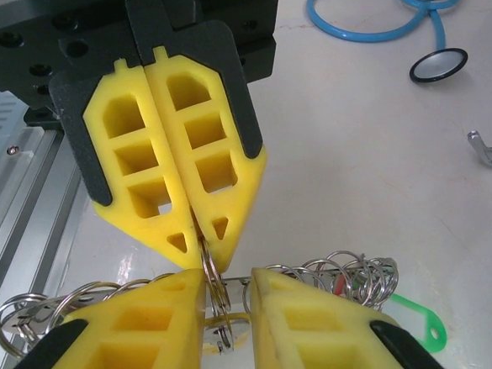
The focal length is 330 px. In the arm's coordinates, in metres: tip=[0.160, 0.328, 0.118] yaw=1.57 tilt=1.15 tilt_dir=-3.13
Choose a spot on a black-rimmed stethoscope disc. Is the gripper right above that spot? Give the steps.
Black-rimmed stethoscope disc: pixel (445, 62)
Where the gripper would land: (229, 291)
Offset right in the image ≈ 0.194 m
Offset up in the image ≈ 0.230 m
Image right, in the arm's axes = (cos(yaw), sin(yaw)) = (cos(1.57), sin(1.57)) = (0.001, 1.000)
Image up, in the arm's axes = (-sin(yaw), cos(yaw)) = (-1.000, 0.001)
Move = offset right × image right + offset up × image up = 0.194 × (0.001, 1.000) + 0.230 × (-1.000, 0.001) = (-0.230, 0.194) m
Goal = tip + move = (0.160, 0.328) + (-0.230, 0.194) = (-0.070, 0.522) m
Distance to move = √((-0.230)² + 0.194²) = 0.301 m
Lined up (within 0.02 m)? 0.301 ≥ 0.02, so no
